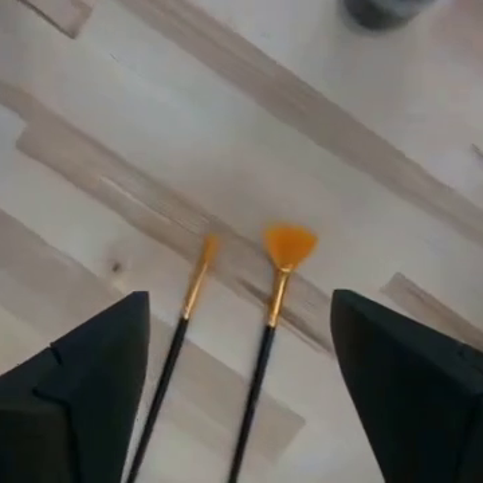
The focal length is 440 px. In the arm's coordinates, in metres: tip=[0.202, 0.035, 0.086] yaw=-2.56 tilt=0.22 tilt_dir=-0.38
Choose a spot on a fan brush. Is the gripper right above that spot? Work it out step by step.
Fan brush: pixel (277, 293)
Going straight down, the gripper lands at: (259, 239)
Offset right in the picture: about 0.009 m
Offset up in the picture: about -0.026 m
Picture right, in the arm's axes = (cos(yaw), sin(yaw)) = (cos(-2.56), sin(-2.56)) = (-0.836, -0.549)
Picture up, in the arm's axes = (-sin(yaw), cos(yaw)) = (0.549, -0.836)
Move = offset right * picture right + offset up * picture up = 0.009 * (-0.836, -0.549) + (-0.026) * (0.549, -0.836) = (-0.022, 0.017) m
New position = tip + move = (0.202, 0.035) + (-0.022, 0.017) = (0.180, 0.052) m
Length of the move = sqrt((-0.022)^2 + 0.017^2) = 0.028 m
Lined up (within 0.02 m)? 0.028 >= 0.02, so no
